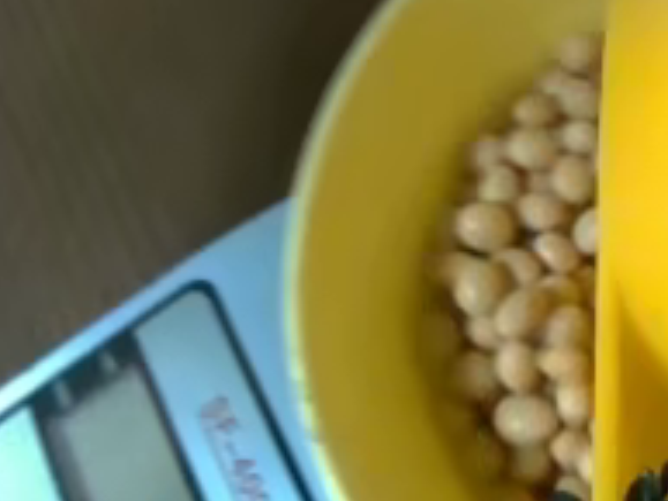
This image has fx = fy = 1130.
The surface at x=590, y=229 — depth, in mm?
153 millimeters.
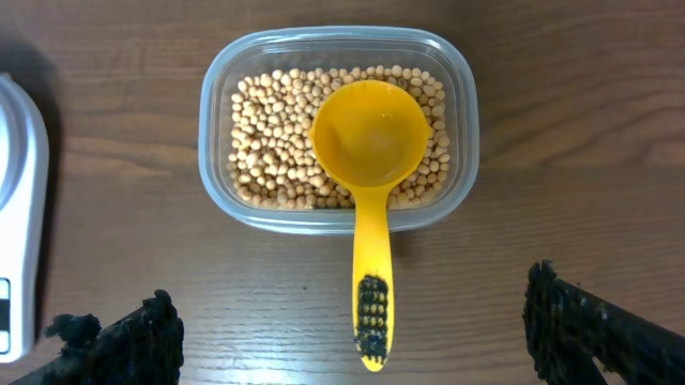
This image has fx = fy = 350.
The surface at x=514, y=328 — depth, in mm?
255 millimeters.
